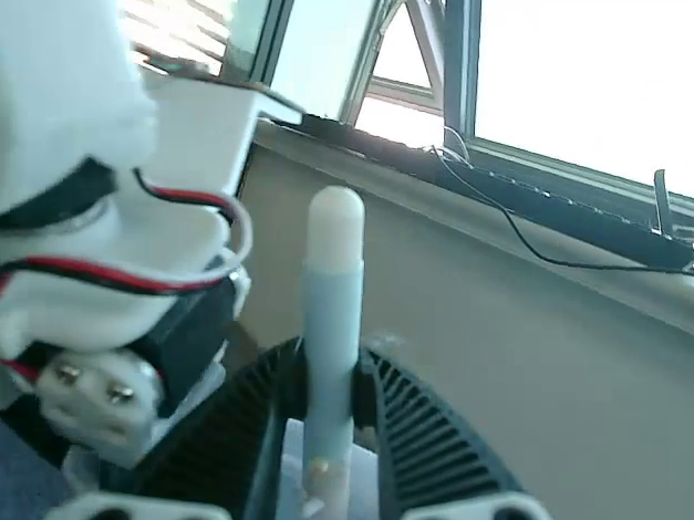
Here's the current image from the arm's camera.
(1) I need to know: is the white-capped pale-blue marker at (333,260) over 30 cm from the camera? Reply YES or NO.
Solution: NO
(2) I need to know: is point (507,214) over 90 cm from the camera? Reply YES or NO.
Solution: NO
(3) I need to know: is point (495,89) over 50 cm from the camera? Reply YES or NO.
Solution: YES
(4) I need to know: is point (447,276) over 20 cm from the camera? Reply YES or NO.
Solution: YES
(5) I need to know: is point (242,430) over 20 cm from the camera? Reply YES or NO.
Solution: NO
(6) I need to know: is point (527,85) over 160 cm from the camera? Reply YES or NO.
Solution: NO
